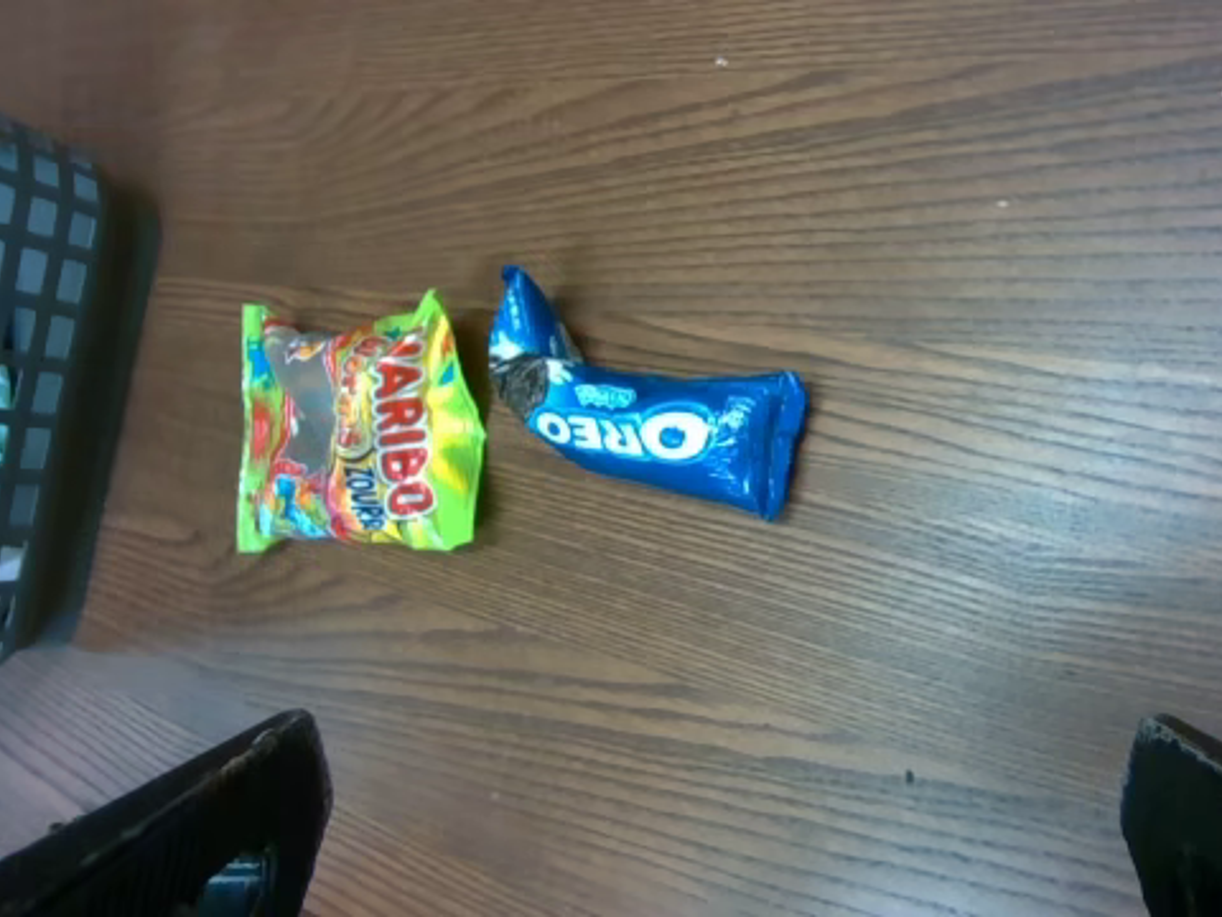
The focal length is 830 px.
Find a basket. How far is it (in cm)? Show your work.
Position in the image: (34, 240)
Opposite edges: (35, 133), (35, 640)
Apparent span = 640 - 133 = 507 px
True span ≈ 32.6 cm
Depth = focal length * true span / apparent span = 830 * 32.6 / 507 = 53.4 cm
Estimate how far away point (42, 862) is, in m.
0.060
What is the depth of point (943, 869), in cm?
31.6
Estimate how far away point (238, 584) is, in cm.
50.5
